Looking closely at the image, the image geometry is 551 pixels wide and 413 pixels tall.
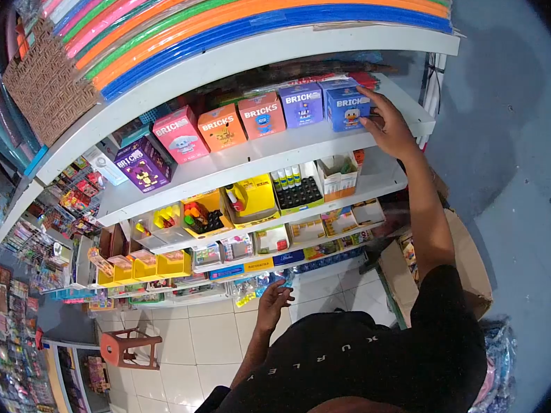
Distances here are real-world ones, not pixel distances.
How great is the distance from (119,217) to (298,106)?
1.611 ft

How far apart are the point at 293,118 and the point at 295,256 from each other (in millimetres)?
772

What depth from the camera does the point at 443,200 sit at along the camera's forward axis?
85.5 cm

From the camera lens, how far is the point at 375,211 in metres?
0.863

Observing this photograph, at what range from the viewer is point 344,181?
1.784 feet

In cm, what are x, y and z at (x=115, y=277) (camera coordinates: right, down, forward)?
(-87.4, 38.4, 88.6)

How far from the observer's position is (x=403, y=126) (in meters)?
0.319

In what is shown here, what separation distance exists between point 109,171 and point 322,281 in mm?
1401

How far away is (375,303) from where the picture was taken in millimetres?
1269

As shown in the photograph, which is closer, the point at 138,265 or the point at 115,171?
the point at 115,171

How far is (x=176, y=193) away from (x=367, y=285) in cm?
133.5

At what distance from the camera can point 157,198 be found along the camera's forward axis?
435 millimetres

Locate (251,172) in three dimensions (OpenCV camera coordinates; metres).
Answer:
(-0.049, -0.069, 0.428)

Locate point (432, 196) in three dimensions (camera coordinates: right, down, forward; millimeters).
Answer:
(287, -19, 314)

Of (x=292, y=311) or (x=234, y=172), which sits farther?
(x=292, y=311)

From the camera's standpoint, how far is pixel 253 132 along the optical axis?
1.381 ft

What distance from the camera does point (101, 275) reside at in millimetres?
906

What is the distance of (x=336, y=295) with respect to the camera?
135.0 centimetres

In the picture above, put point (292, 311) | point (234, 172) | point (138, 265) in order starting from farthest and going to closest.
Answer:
1. point (292, 311)
2. point (138, 265)
3. point (234, 172)

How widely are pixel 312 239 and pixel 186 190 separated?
1.889ft

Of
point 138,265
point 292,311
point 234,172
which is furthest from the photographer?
point 292,311

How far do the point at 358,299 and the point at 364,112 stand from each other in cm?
132.1

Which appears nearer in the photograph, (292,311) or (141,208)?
(141,208)
